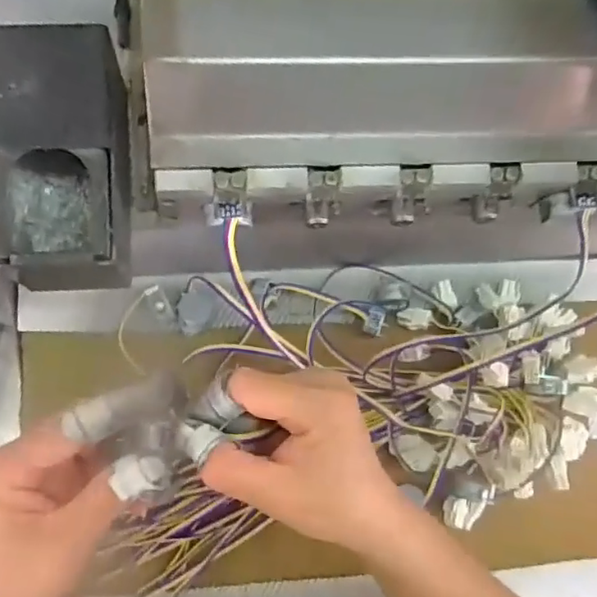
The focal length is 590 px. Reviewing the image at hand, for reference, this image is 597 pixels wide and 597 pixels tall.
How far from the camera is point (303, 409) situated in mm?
250

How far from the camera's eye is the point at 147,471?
234 mm

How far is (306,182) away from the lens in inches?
11.20

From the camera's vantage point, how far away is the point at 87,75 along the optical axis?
0.274 metres

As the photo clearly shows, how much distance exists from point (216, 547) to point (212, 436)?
198 millimetres

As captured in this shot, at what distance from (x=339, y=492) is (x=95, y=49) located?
230mm

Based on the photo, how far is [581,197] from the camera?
31.7 centimetres

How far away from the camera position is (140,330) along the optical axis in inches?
16.32

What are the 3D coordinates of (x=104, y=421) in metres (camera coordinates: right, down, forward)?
(-0.082, 0.052, 0.236)

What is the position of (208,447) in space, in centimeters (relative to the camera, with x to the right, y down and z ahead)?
(-3.9, 6.4, 24.2)

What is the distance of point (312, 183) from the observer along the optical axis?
28.6cm

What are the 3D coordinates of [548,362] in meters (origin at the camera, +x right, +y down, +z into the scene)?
(0.187, 0.052, 0.467)

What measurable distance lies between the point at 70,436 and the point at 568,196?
0.883ft

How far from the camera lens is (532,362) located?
15.76 inches

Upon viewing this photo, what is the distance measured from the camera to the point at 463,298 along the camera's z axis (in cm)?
47.7
